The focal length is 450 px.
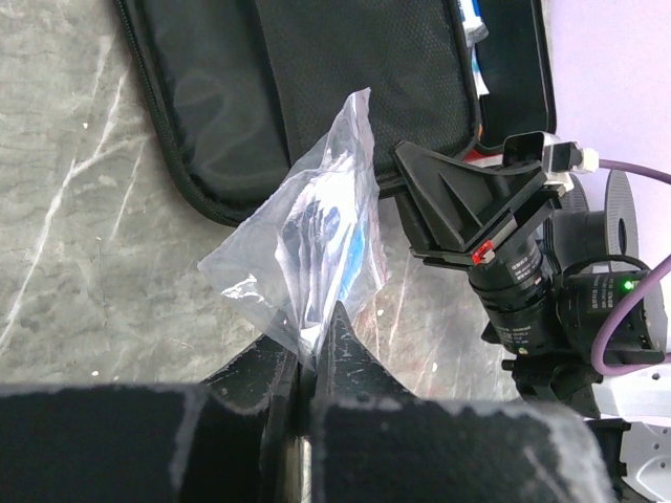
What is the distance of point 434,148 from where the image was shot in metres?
0.331

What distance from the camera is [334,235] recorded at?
0.461 feet

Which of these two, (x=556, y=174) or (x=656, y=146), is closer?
(x=556, y=174)

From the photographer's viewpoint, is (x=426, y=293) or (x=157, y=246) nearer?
(x=157, y=246)

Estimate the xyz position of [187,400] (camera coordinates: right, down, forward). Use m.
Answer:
(-0.011, 0.011, 0.035)

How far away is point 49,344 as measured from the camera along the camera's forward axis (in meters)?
0.213

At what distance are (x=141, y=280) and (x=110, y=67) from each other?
11.5 cm

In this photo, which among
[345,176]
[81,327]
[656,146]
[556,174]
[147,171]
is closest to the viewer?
[345,176]

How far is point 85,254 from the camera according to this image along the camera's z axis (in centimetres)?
22.7

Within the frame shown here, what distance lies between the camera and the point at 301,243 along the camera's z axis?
0.130 m

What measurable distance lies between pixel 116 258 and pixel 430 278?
1.010 ft

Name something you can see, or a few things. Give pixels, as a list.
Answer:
- clear plastic pouch (319, 235)

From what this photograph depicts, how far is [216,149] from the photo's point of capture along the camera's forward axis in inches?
10.59

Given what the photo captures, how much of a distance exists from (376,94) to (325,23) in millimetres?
55

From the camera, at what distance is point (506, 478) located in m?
0.030

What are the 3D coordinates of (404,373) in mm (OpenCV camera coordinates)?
(64, 113, 419)

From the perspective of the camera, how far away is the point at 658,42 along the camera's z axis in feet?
2.368

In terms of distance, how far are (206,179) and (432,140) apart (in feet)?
0.539
